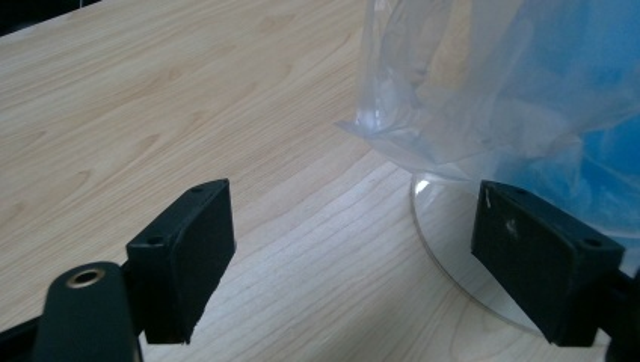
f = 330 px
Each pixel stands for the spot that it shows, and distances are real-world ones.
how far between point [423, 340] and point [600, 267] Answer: 10.4 cm
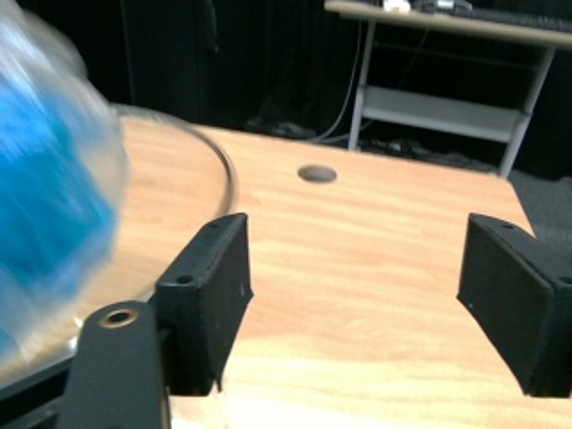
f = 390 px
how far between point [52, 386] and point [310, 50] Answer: 213.9 cm
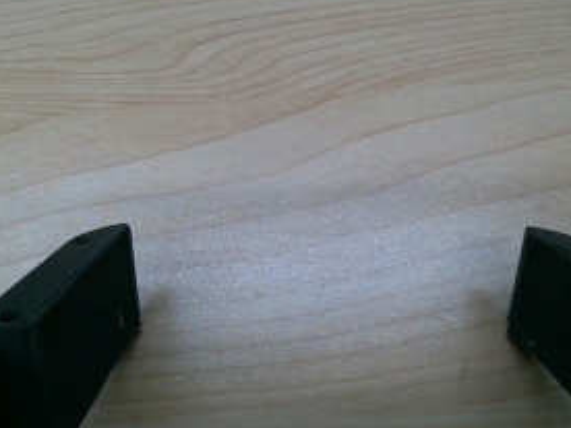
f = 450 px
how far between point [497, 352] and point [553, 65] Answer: 9.4 cm
